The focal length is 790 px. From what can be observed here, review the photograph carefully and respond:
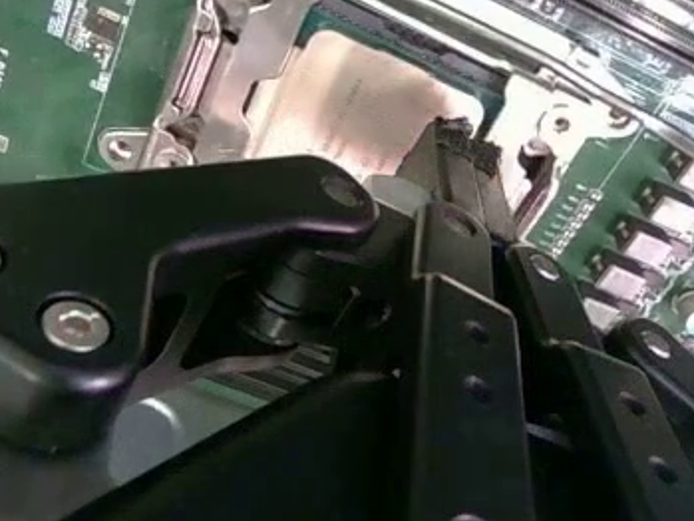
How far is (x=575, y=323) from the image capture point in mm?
116

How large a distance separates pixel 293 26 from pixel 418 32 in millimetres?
24

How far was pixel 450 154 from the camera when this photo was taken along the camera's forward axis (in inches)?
6.03

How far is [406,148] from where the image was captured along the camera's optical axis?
0.165 meters

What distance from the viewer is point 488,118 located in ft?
0.521

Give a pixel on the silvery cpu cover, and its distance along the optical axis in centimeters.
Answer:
(225, 44), 15.6 centimeters

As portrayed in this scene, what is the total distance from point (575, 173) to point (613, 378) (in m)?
0.083

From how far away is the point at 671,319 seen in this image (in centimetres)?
19.3

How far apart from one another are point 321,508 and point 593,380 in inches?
1.63

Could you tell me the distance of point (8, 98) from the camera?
6.83 inches

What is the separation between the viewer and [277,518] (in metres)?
0.070

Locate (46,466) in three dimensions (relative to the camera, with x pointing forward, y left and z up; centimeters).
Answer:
(7.5, 2.7, -1.9)

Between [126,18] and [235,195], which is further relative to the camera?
[126,18]

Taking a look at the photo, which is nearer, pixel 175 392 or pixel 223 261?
pixel 223 261

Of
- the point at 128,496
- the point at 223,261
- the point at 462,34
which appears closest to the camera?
the point at 128,496

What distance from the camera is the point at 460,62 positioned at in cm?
15.5

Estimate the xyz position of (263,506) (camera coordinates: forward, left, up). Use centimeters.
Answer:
(7.1, 0.7, -2.1)

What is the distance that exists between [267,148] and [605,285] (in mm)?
84
